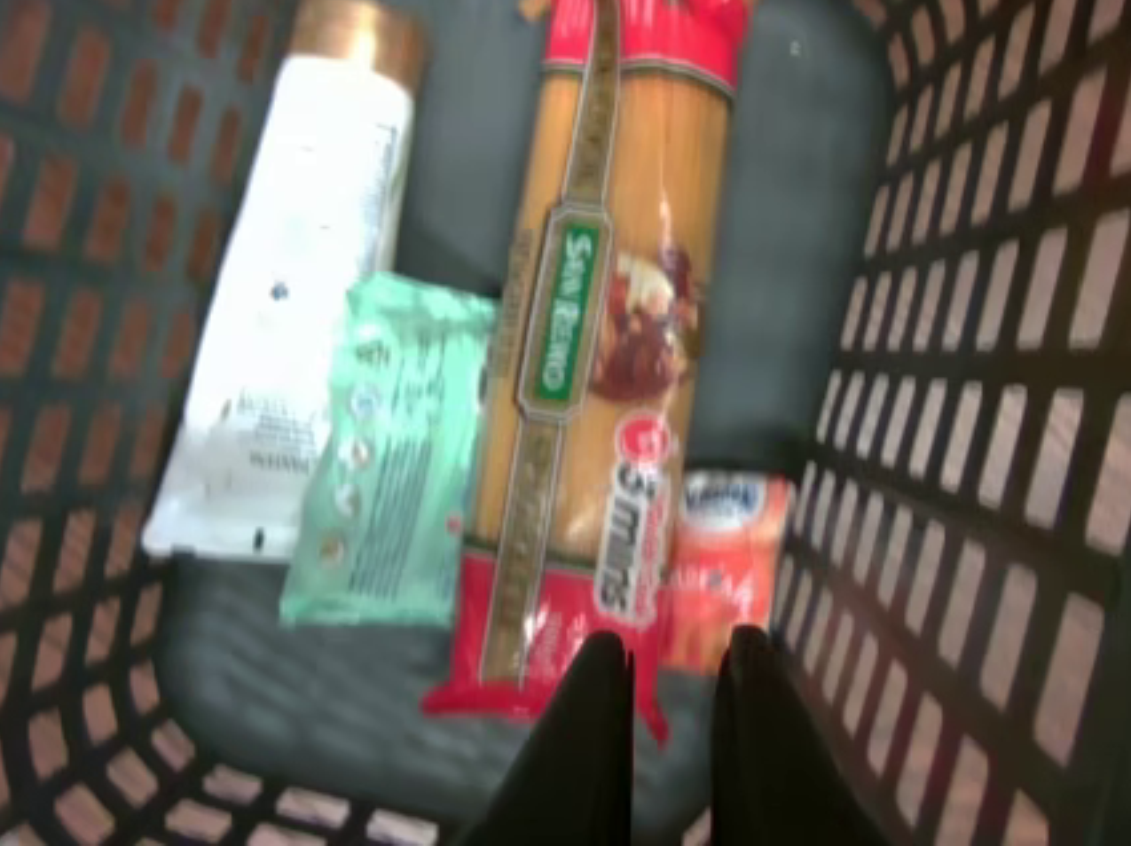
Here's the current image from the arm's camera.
How wide does the pale green plastic packet measure? -> 5.2 cm
How far does the pale green plastic packet extend at its longest? -> 12.6 cm
